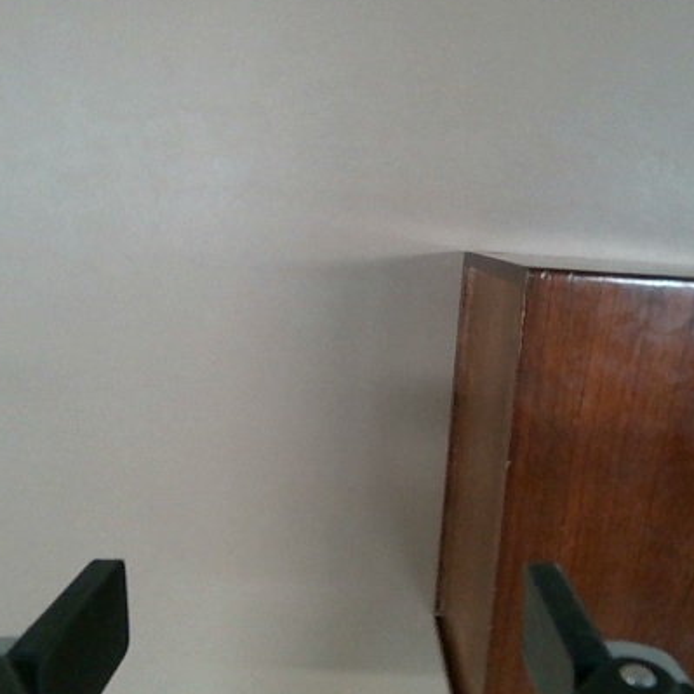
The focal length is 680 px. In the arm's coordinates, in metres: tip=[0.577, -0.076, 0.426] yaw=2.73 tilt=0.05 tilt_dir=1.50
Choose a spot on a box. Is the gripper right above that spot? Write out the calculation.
Box: pixel (691, 494)
Going straight down, the gripper lands at: (346, 345)
Gap right in the image ≈ 0.206 m
Gap up in the image ≈ -0.064 m
Image right, in the arm's axes = (cos(yaw), sin(yaw)) = (cos(2.73), sin(2.73)) = (-0.916, 0.400)
Image up, in the arm's axes = (-sin(yaw), cos(yaw)) = (-0.400, -0.916)
Move = gap right · image right + gap up · image up = 0.206 · (-0.916, 0.400) + (-0.064) · (-0.400, -0.916) = (-0.163, 0.141) m
Target = tip + move = (0.577, -0.076) + (-0.163, 0.141) = (0.414, 0.065) m
Distance to move = √((-0.163)² + 0.141²) = 0.216 m
Lined up (within 0.02 m)? 0.216 ≥ 0.02, so no
